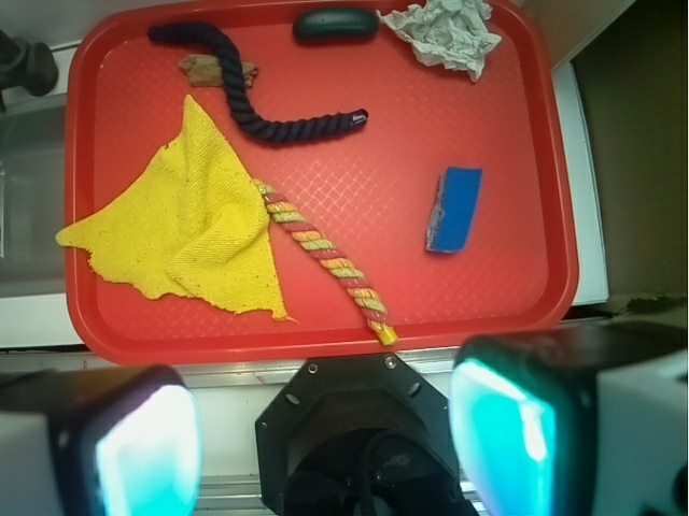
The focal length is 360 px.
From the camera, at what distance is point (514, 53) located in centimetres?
34.9

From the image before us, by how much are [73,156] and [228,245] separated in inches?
6.85

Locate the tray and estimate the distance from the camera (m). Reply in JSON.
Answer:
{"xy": [517, 140], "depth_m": 0.345}

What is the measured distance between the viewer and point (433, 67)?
346mm

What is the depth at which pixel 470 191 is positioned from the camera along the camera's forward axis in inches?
12.84

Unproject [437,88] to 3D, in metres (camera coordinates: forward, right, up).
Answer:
(0.345, 0.110, 0.174)

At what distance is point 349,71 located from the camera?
0.344m

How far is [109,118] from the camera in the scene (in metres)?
0.336

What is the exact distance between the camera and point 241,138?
337mm

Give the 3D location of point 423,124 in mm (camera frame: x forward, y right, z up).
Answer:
(343, 94, 136)

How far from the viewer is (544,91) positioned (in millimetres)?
332

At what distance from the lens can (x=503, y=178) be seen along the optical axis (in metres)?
0.342

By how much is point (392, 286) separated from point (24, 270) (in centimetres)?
36.8

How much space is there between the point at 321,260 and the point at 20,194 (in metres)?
0.318

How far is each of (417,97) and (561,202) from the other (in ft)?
0.562
